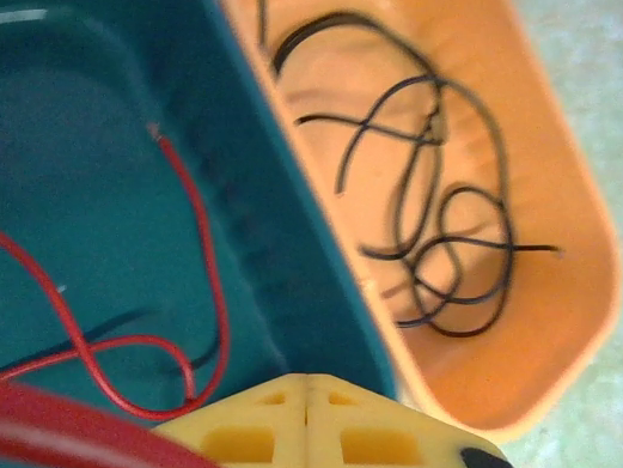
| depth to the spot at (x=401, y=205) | 26.3 cm |
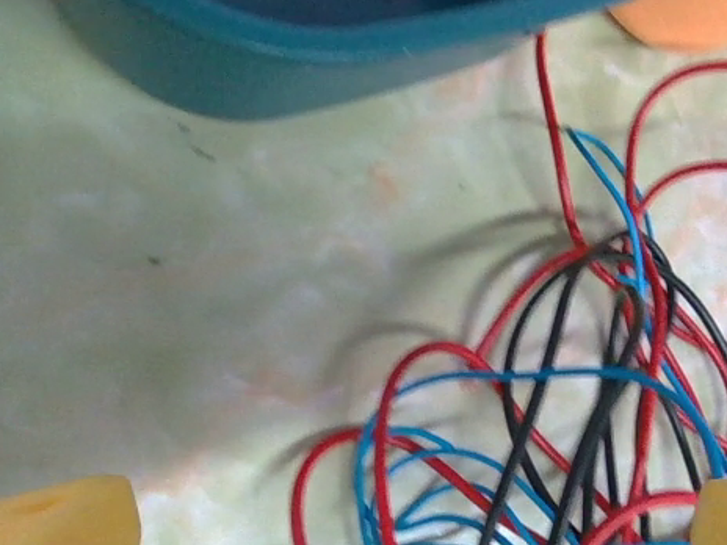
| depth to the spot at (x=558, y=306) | 17.7 cm |
